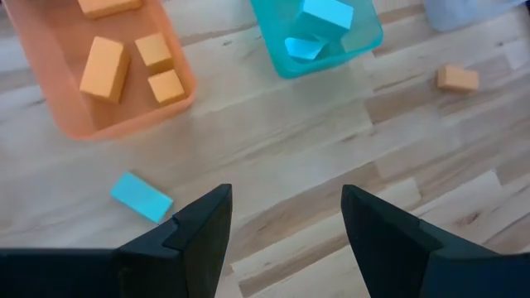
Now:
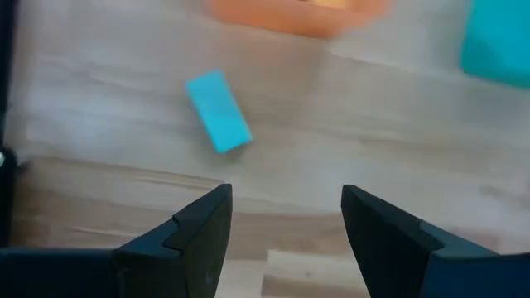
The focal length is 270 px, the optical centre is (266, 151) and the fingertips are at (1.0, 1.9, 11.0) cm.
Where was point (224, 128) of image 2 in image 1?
[150, 205]
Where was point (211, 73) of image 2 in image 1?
[122, 177]
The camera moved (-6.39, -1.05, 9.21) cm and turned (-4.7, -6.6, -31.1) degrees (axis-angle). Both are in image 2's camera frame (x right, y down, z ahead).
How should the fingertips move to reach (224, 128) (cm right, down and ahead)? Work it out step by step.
Match in image 1: (150, 205)
Lens distortion: small
With the camera's turn undone = (150, 205) rotated by (4.7, 6.6, 31.1) degrees = (179, 125)
Shift in x = 179 - 224 = -45 px
Pixels from centre = 179 - 266 = -87 px
Depth = (focal length * move right - pixels from centre * move ahead) / shift = (270 * (-6.39) - (-87) * 9.21) / (-45) = (-1725.3 - (-801.27)) / (-45) = -924.03 / (-45) = 20.5 cm
Right of the camera = (x - centre x) * depth / focal length = (224 - 266) * 20.5 / 270 = -3.2 cm
Down from the camera = (y - centre y) * depth / focal length = (128 - 151) * 20.5 / 270 = -1.7 cm
From the fingertips = (right, down, depth) - fingertips = (-3.2, -1.7, 20.5) - (1.0, 1.9, 11.0) = (-4.2, -3.6, 9.5) cm
Is that point where the fingertips would close? no
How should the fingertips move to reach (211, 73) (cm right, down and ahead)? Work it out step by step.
Match in image 1: (122, 177)
Lens distortion: small
With the camera's turn undone = (122, 177) rotated by (4.7, 6.6, 31.1) degrees = (170, 89)
Shift in x = 170 - 211 = -41 px
Pixels from centre = 170 - 266 = -96 px
Depth = (focal length * move right - pixels from centre * move ahead) / shift = (270 * (-6.39) - (-96) * 9.21) / (-41) = (-1725.3 - (-884.16)) / (-41) = -841.14 / (-41) = 20.5 cm
Right of the camera = (x - centre x) * depth / focal length = (211 - 266) * 20.5 / 270 = -4.2 cm
Down from the camera = (y - centre y) * depth / focal length = (73 - 151) * 20.5 / 270 = -5.9 cm
From the fingertips = (right, down, depth) - fingertips = (-4.2, -5.9, 20.5) - (1.0, 1.9, 11.0) = (-5.2, -7.8, 9.5) cm
Is that point where the fingertips would close? no
